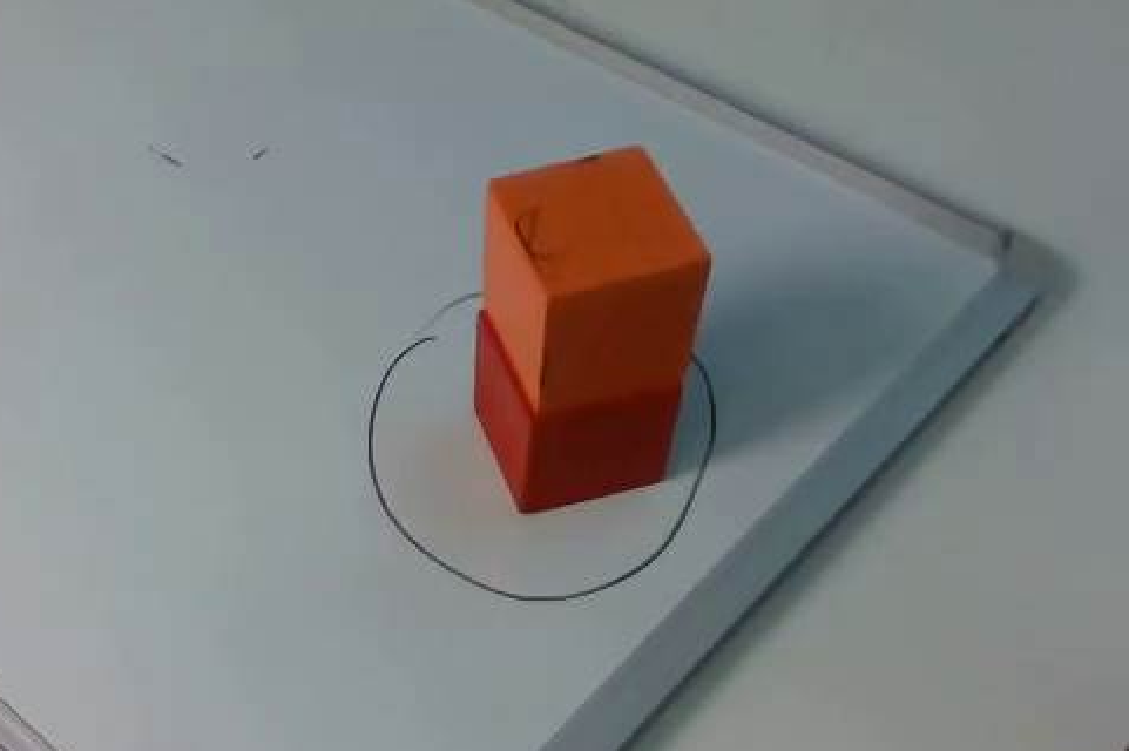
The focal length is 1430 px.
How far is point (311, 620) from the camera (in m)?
0.458
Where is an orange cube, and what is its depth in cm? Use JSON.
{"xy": [595, 256], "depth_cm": 40.5}
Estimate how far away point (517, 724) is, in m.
0.434
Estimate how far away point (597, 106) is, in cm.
60.5
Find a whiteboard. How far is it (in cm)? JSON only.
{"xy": [36, 376], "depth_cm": 52.4}
